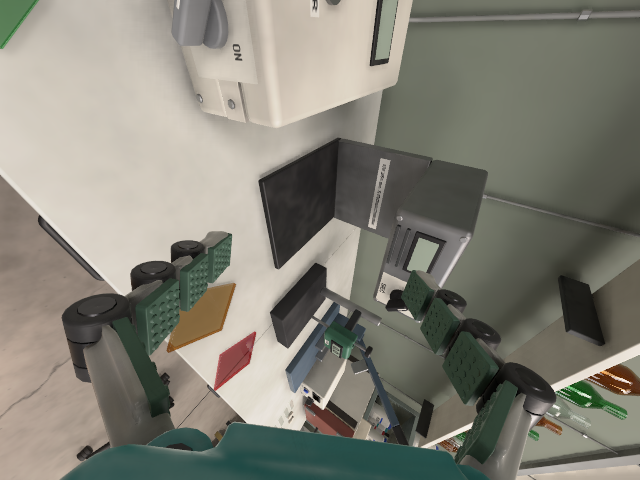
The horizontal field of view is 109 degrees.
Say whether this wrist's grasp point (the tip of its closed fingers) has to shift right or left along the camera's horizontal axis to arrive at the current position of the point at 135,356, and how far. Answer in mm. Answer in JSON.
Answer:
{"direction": "left", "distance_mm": 48}

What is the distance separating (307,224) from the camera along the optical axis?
499 millimetres

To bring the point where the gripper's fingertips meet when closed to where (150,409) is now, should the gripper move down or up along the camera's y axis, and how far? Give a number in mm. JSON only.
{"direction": "down", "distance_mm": 20}

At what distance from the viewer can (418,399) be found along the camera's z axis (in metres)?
1.494

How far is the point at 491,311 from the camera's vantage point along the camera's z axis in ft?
2.689

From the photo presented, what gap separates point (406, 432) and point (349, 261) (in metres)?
1.537

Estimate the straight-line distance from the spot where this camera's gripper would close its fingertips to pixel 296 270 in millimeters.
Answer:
424

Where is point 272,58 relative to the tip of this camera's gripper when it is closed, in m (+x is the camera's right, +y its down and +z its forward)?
(-0.035, -0.148, 0.015)

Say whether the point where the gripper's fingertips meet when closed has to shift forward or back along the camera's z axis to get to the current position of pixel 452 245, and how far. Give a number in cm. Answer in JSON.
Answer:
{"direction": "forward", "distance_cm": 12.0}

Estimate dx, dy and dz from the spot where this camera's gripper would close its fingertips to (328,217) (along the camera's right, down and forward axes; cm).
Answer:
(2.1, -7.5, 42.9)

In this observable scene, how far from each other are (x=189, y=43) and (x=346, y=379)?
1.402 meters

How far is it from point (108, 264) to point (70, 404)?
146.2 centimetres

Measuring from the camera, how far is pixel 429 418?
134.4 cm

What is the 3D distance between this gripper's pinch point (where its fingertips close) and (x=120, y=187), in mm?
201

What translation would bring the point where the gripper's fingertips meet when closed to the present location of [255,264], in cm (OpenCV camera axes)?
(-11.9, 2.7, 26.7)

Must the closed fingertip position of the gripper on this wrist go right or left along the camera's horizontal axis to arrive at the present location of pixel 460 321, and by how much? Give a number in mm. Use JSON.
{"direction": "right", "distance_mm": 65}

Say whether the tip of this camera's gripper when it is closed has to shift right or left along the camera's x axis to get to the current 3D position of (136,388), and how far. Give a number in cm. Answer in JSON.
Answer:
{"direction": "left", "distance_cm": 4.3}

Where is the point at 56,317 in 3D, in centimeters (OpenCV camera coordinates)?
(-103.1, 30.3, 89.0)

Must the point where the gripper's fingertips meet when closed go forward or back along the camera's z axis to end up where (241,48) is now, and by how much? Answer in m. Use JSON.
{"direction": "forward", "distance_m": 0.018}

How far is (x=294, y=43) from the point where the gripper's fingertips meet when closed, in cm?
17.0
